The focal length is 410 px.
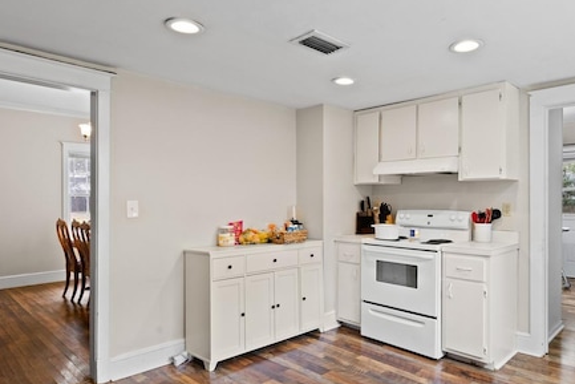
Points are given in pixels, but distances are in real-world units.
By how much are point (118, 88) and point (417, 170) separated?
2.49 m

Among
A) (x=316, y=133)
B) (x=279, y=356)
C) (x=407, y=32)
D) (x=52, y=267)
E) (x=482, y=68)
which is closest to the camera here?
(x=407, y=32)

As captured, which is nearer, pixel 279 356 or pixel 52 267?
pixel 279 356

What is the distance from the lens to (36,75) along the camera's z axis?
2791mm

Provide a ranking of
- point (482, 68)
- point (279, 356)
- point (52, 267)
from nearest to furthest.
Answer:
point (482, 68), point (279, 356), point (52, 267)

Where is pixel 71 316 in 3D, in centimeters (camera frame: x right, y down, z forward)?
(-230, 135, 467)

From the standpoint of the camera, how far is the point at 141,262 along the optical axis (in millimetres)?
3214

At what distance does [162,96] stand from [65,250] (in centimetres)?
324

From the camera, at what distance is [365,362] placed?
10.4 ft

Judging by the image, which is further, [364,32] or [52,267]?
[52,267]

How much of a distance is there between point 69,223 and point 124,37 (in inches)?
188

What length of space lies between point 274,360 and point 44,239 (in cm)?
470

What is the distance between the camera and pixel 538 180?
315 cm

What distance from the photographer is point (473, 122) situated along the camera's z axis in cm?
330

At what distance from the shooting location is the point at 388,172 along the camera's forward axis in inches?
151

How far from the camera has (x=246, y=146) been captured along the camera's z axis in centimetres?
390

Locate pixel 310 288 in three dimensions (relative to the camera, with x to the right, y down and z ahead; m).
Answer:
(0.22, 0.91, 3.84)

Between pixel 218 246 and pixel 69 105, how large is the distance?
376 cm

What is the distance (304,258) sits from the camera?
3803 mm

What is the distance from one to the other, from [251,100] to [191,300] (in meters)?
1.86

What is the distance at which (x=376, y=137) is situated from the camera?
160 inches

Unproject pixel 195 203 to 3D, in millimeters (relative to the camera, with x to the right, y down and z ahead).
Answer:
(-749, 103, 3541)

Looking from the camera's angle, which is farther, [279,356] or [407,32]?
[279,356]
